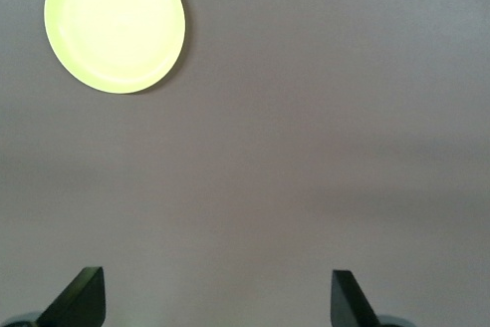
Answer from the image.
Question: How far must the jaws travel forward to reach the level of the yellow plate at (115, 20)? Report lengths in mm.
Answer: 374 millimetres

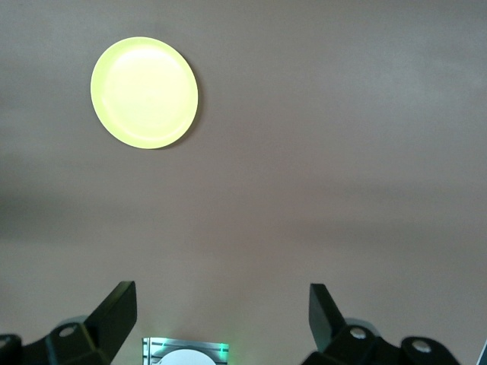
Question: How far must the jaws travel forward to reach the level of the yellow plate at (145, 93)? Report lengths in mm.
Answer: 374 millimetres

